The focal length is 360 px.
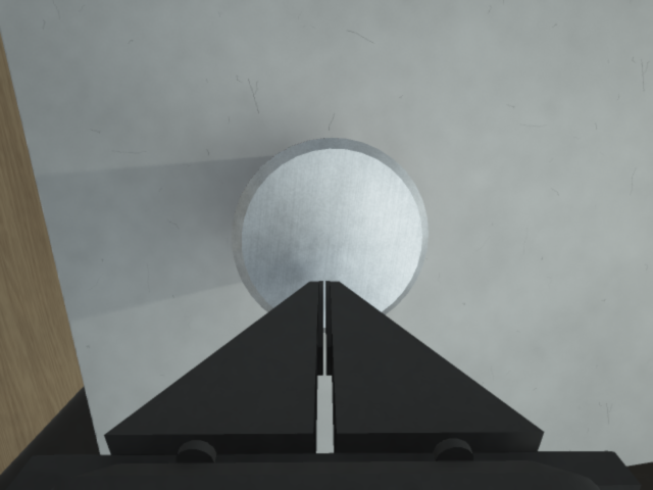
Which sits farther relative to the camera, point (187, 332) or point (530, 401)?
point (530, 401)

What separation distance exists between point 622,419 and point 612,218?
17.4cm

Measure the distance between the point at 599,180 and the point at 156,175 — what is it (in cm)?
30.1

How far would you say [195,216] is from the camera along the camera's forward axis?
0.230 metres

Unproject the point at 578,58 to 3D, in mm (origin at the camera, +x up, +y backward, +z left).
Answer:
(123, -237, -166)

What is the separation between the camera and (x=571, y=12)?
231 millimetres

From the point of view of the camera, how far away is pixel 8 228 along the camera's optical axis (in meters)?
0.897

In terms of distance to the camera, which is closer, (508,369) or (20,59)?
(20,59)

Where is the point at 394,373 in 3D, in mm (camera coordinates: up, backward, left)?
(-24, -67, -13)

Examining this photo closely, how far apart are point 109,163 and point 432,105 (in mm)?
204

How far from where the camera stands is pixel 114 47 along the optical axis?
206 millimetres

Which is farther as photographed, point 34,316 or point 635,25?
point 34,316

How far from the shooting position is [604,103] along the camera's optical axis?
0.245 metres

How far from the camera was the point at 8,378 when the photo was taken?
0.972 m

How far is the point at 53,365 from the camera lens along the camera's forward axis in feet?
3.212

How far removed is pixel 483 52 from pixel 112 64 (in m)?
0.225

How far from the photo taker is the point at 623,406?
0.299 metres
